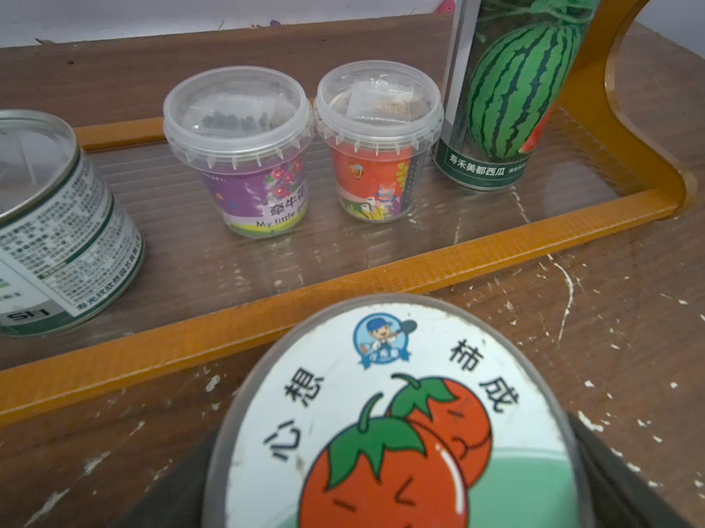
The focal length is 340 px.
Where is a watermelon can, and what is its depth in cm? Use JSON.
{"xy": [519, 77], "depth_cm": 17.9}
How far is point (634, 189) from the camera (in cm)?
25.6
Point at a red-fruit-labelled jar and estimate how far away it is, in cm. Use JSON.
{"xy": [390, 439], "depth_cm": 7.1}
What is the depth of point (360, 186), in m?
0.191
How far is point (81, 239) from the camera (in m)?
0.144
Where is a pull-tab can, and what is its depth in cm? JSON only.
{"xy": [7, 226], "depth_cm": 12.0}
